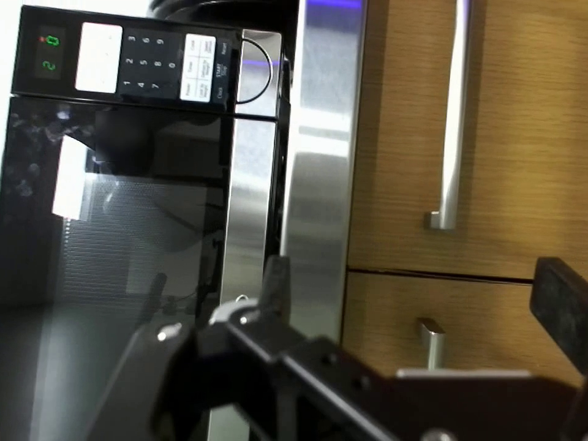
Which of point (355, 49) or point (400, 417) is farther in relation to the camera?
point (355, 49)

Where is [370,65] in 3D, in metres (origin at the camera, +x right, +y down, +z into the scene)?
(0.047, -0.095, 0.274)

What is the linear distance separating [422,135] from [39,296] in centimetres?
37.9

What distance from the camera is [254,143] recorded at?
1.500 ft

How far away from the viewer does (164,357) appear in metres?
0.100

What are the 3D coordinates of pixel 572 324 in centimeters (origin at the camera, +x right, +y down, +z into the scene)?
(8.3, 3.1, 12.8)

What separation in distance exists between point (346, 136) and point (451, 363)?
15.7 cm

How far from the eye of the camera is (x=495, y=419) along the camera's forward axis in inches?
3.21

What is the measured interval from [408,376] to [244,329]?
0.141 ft

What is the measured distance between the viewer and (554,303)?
0.454 feet

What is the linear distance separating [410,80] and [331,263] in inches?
4.92

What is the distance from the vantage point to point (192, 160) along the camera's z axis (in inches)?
17.82

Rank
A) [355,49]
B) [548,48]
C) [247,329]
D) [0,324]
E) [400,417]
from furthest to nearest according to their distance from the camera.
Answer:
1. [0,324]
2. [548,48]
3. [355,49]
4. [247,329]
5. [400,417]

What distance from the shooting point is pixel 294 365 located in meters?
0.090

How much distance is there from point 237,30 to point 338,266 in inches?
12.24

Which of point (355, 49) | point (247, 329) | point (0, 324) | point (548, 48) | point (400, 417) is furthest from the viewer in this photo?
point (0, 324)

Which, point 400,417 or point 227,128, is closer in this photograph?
point 400,417

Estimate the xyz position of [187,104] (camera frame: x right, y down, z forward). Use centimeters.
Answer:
(-10.4, -11.5, 45.3)

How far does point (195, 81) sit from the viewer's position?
45.4 cm

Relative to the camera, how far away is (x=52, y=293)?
1.446ft

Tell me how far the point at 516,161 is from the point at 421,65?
0.087 meters

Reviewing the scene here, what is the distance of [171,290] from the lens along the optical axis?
447mm

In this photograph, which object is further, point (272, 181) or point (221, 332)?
point (272, 181)
